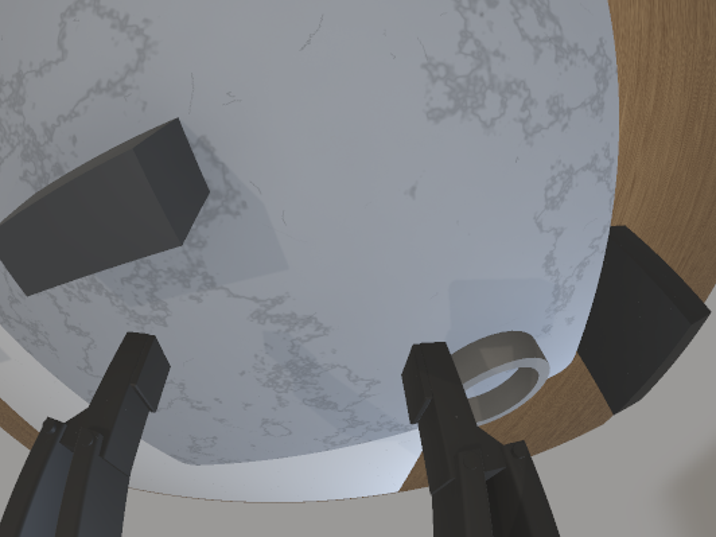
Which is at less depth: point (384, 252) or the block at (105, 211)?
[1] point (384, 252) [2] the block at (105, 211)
[2] the block at (105, 211)
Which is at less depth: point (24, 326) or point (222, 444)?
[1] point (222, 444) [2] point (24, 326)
[2] point (24, 326)
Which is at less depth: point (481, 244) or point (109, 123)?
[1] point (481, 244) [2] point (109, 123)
[2] point (109, 123)
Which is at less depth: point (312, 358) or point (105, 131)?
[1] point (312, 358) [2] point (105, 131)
[2] point (105, 131)
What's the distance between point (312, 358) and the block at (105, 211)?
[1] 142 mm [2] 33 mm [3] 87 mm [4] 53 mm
[1] 142 mm
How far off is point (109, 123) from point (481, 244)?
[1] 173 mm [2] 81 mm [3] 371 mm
[1] 173 mm
